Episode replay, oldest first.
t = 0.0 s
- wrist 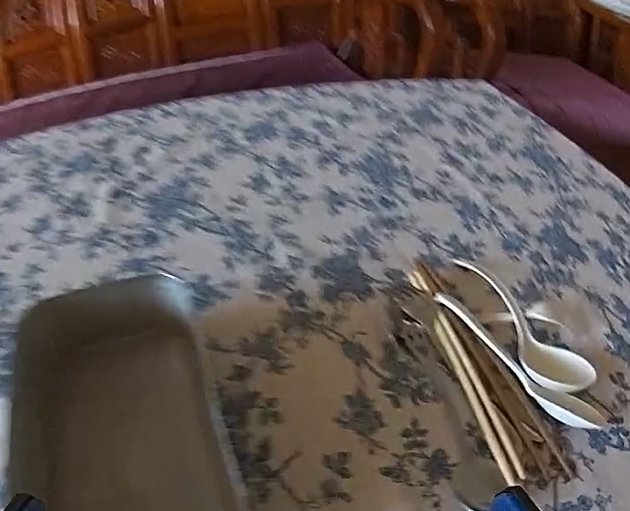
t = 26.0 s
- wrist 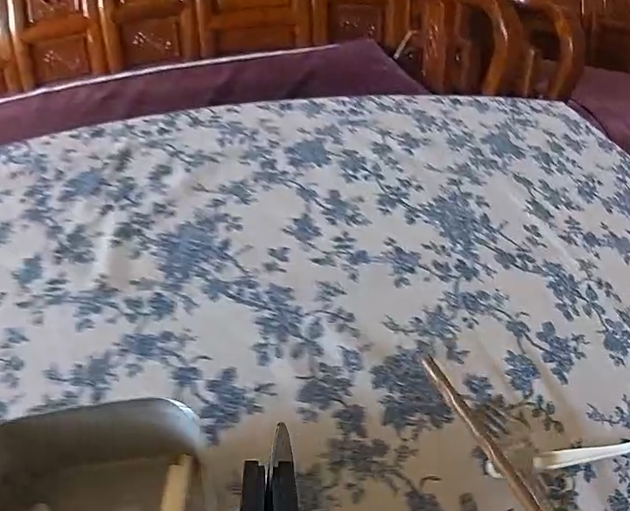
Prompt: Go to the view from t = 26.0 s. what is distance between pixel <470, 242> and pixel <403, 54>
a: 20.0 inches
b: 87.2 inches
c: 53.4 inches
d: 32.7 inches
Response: d

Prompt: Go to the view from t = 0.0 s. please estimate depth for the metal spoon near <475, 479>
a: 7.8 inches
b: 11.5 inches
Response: b

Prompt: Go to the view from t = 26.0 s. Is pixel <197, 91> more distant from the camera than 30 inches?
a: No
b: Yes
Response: b

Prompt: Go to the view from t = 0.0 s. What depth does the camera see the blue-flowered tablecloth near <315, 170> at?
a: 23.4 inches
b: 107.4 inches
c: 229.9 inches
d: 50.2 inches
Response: a

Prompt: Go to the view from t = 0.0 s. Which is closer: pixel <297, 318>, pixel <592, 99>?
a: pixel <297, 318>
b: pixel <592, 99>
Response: a

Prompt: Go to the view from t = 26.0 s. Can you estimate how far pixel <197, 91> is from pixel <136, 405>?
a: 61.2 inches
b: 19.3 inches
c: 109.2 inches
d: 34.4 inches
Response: d

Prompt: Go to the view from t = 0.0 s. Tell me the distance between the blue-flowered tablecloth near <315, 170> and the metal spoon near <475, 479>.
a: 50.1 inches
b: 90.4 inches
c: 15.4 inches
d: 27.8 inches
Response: c

